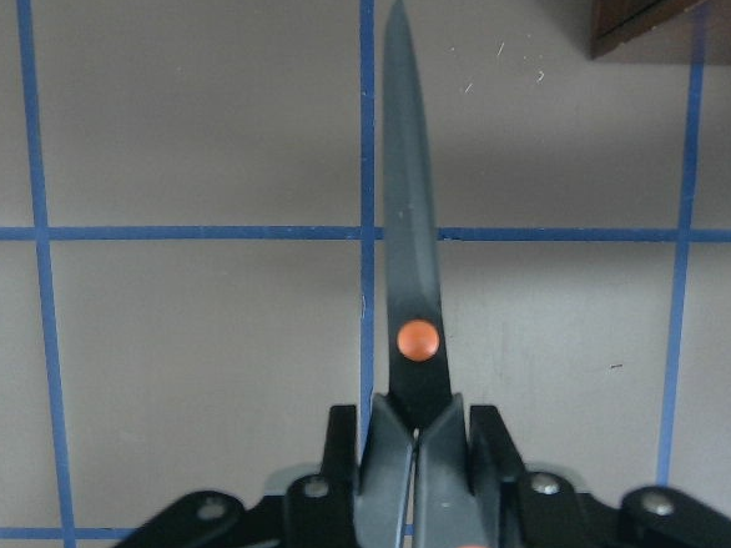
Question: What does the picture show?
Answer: A gripper holds a long, dark, pointed blade-like object with an orange dot above a pale surface marked with blue grid lines.

Question: Let me know the depth of the spot at pixel (478, 28).
Answer: 0.417 meters

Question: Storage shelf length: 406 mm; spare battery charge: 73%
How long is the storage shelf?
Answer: The storage shelf is 406 mm long.

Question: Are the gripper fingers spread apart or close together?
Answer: The gripper fingers are close together.

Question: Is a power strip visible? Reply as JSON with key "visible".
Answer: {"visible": false}

